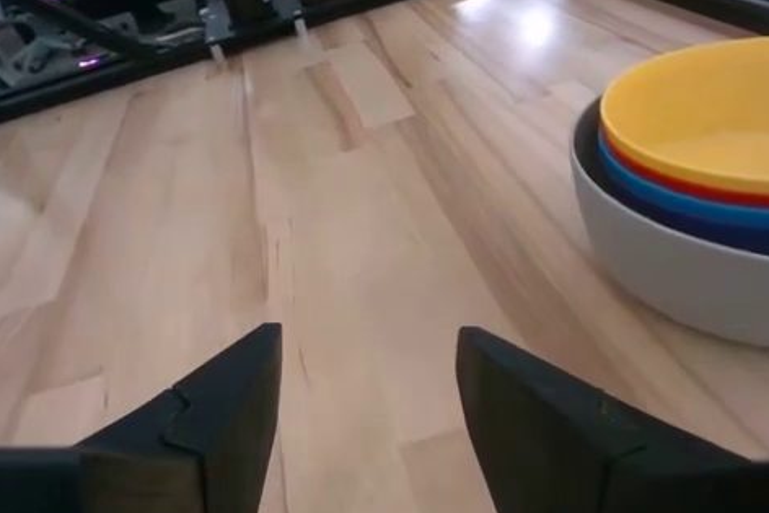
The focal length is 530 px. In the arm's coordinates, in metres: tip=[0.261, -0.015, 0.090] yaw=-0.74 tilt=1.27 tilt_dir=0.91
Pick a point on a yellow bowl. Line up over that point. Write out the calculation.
Yellow bowl: at (750, 113)
Spot straight below the gripper: below the image
Offset right in the image ≈ 0.169 m
Offset up in the image ≈ 0.150 m
Image right, in the arm's axes = (cos(yaw), sin(yaw)) = (cos(-0.74), sin(-0.74)) = (0.738, -0.674)
Image up, in the arm's axes = (-sin(yaw), cos(yaw)) = (0.674, 0.738)
Move = offset right · image right + offset up · image up = 0.169 · (0.738, -0.674) + 0.150 · (0.674, 0.738) = (0.226, -0.003) m
Goal = tip + move = (0.261, -0.015) + (0.226, -0.003) = (0.487, -0.018) m
Distance to move = √(0.226² + (-0.003)²) = 0.226 m
Lined up before moving (within 0.02 m)? 0.226 ≥ 0.02, so no
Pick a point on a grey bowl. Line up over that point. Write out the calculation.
Grey bowl: at (725, 290)
Spot straight below the gripper: below the image
Offset right in the image ≈ 0.112 m
Offset up in the image ≈ 0.061 m
Image right, in the arm's axes = (cos(yaw), sin(yaw)) = (cos(-0.74), sin(-0.74)) = (0.738, -0.674)
Image up, in the arm's axes = (-sin(yaw), cos(yaw)) = (0.674, 0.738)
Move = offset right · image right + offset up · image up = 0.112 · (0.738, -0.674) + 0.061 · (0.674, 0.738) = (0.124, -0.030) m
Goal = tip + move = (0.261, -0.015) + (0.124, -0.030) = (0.385, -0.045) m
Distance to move = √(0.124² + (-0.030)²) = 0.128 m
Lined up before moving (within 0.02 m)? 0.128 ≥ 0.02, so no
